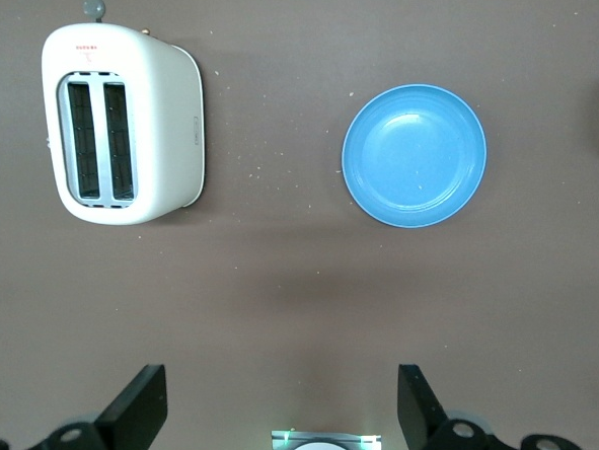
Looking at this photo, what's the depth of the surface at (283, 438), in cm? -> Around 71.0 cm.
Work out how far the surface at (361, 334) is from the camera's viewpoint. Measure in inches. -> Around 25.3 in.
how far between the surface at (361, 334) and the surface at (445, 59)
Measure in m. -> Around 0.434 m.
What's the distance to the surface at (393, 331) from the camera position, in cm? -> Around 63.4 cm.
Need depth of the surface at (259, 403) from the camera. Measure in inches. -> Around 27.4 in.
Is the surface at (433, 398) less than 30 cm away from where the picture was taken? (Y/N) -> Y.
